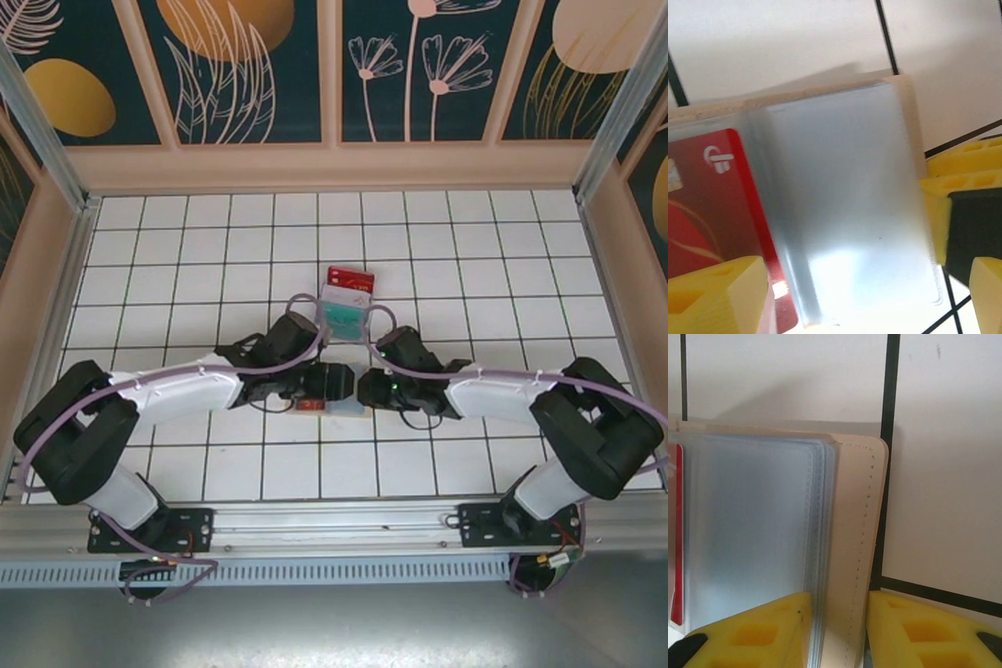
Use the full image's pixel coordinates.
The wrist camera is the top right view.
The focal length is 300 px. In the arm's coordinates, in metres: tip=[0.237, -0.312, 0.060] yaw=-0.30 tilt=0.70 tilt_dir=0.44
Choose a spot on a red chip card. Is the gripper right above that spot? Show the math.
Red chip card: at (677, 220)
Spot straight below the gripper: (816, 239)
Gap right in the picture: about -0.051 m
Gap up in the picture: about 0.013 m
Picture right, in the arm's axes = (cos(yaw), sin(yaw)) = (cos(-0.30), sin(-0.30)) = (0.955, -0.296)
Picture up, in the arm's axes = (-sin(yaw), cos(yaw)) = (0.296, 0.955)
Move = gap right * picture right + gap up * picture up = -0.051 * (0.955, -0.296) + 0.013 * (0.296, 0.955) = (-0.045, 0.028) m
Target = tip + move = (0.237, -0.312) + (-0.045, 0.028) = (0.192, -0.284) m
Distance to move = sqrt((-0.045)^2 + 0.028^2) = 0.053 m
Lined up (within 0.02 m)? 0.053 >= 0.02, so no
